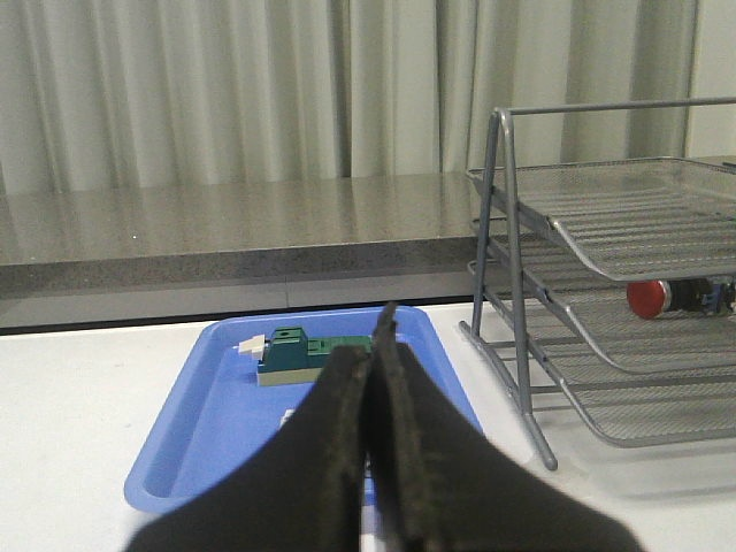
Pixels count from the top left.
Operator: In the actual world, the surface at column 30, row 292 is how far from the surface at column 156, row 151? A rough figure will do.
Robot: 0.6m.
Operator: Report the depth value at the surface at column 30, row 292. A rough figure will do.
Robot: 0.7m.
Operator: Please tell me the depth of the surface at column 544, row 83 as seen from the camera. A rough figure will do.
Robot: 1.3m.
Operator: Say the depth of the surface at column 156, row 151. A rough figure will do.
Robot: 1.3m.
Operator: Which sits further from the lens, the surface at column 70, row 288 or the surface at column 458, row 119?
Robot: The surface at column 458, row 119.
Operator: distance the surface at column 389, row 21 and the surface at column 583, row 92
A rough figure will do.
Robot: 0.5m.
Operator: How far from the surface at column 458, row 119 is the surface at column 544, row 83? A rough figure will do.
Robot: 0.2m.
